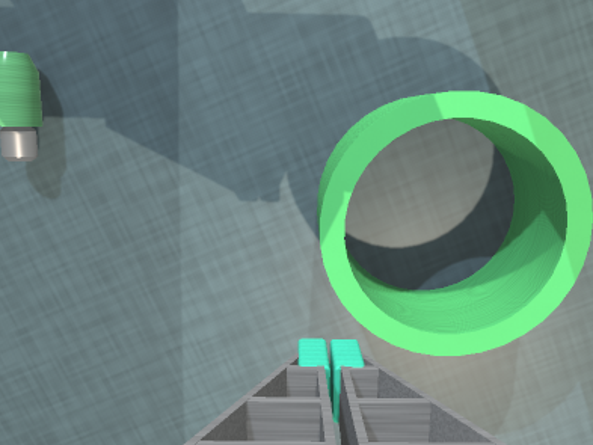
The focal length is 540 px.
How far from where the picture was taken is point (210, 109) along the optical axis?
225mm

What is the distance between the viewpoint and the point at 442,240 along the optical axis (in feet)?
0.77

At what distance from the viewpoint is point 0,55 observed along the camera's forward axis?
206 millimetres

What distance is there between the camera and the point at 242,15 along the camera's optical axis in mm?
217

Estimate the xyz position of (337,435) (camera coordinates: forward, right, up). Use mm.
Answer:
(254, 20, -101)

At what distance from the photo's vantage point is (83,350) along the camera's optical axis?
248 mm

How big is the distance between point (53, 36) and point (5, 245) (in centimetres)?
9.2

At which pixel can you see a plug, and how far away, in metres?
[15, 103], 0.208 metres

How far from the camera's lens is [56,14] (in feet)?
0.72

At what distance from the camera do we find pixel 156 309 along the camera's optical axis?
0.24m

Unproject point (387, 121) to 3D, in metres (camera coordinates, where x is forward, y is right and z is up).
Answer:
(0.177, 0.030, 0.033)

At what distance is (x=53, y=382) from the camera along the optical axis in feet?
0.82
